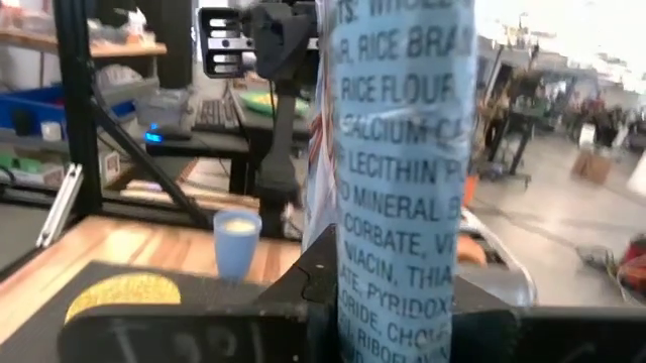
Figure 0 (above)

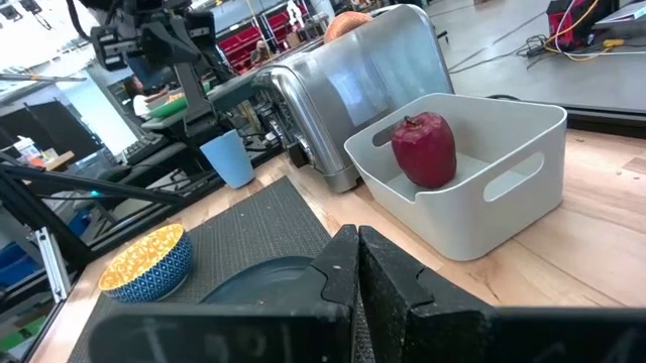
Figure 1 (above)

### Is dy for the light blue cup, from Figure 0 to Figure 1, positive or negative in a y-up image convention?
positive

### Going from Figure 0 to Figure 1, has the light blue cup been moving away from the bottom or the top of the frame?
the bottom

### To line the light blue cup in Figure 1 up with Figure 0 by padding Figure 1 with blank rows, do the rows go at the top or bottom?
top

